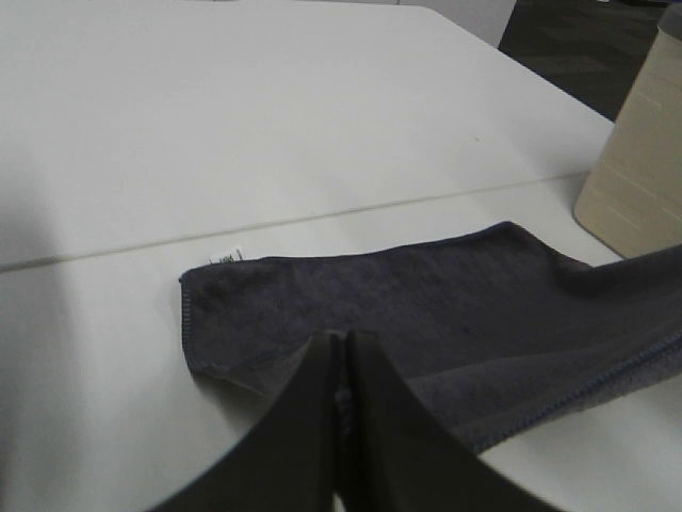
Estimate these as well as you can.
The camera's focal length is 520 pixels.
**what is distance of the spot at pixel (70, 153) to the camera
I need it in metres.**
That's 0.458 m.

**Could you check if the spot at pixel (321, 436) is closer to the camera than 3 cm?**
No.

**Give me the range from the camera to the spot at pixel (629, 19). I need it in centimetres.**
Approximately 432.3 cm.

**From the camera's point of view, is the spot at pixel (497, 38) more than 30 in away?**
Yes.

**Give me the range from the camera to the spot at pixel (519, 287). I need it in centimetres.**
Its depth is about 42.7 cm.

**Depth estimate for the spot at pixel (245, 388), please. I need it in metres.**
The camera is 0.309 m from the spot at pixel (245, 388).

